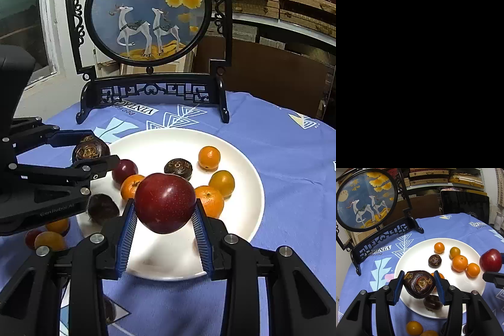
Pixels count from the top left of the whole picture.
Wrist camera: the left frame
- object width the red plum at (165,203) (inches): 1.4
